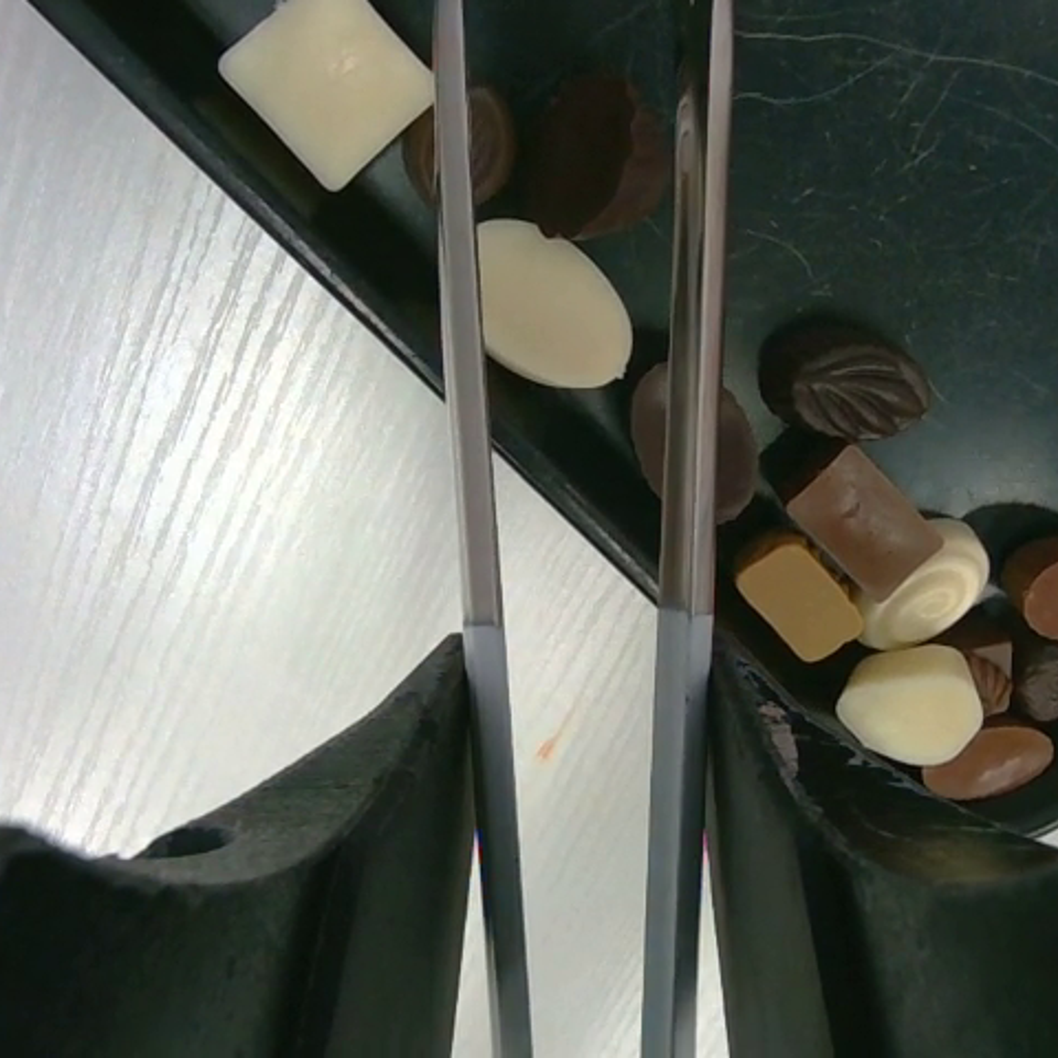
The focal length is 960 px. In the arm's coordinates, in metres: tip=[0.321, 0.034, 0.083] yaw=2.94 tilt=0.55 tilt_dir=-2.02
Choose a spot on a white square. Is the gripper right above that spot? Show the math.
White square: at (318, 67)
Spot straight below the gripper: (546, 504)
Error right in the picture: about -0.039 m
Error up in the picture: about 0.088 m
Picture right, in the arm's axes = (cos(yaw), sin(yaw)) = (cos(2.94), sin(2.94)) = (-0.980, 0.200)
Picture up, in the arm's axes = (-sin(yaw), cos(yaw)) = (-0.200, -0.980)
Move = error right * picture right + error up * picture up = -0.039 * (-0.980, 0.200) + 0.088 * (-0.200, -0.980) = (0.021, -0.094) m
Target = tip + move = (0.321, 0.034) + (0.021, -0.094) = (0.342, -0.060) m
Length of the move = sqrt(0.021^2 + (-0.094)^2) = 0.096 m
Lined up (within 0.02 m)? 0.096 >= 0.02, so no
